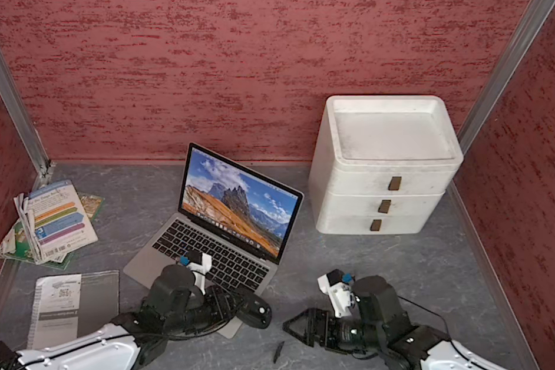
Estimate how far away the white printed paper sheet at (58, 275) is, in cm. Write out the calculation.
Edges: (36, 277), (81, 273)
Real size ≈ 9.7 cm
Size in pixels = √((81 − 36)² + (277 − 273)²) = 45 px
Focal length ≈ 430 px
Depth = focal length × real size ÷ size in pixels = 430 × 9.7 ÷ 45 = 92.7 cm
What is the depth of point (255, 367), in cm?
86.3
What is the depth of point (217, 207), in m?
1.038
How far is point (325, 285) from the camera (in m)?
0.809
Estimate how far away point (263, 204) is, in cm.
96.4
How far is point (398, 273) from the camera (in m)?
1.017
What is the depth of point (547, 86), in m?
0.905
